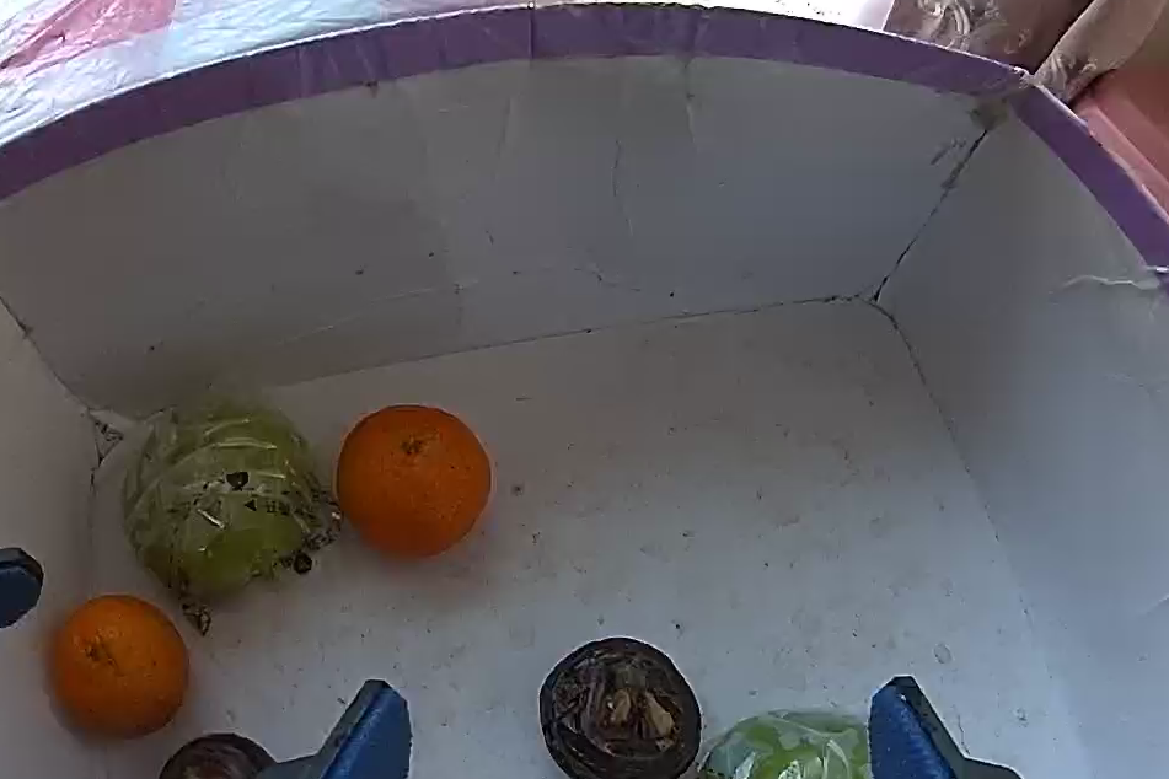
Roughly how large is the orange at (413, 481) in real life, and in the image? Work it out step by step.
True size ~ 3.9 cm
Opposite edges: (413, 406), (413, 555)
Apparent size = 555 - 406 = 149 px
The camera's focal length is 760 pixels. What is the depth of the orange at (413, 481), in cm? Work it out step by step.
Distance = focal length * true size / apparent size = 760 * 3.9 / 149 = 19.9 cm
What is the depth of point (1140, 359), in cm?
17.8
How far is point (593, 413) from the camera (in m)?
0.236
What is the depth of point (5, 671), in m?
0.131
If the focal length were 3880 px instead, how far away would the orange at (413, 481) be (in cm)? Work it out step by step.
Distance = focal length * true size / apparent size = 3880 * 3.9 / 149 = 101.6 cm
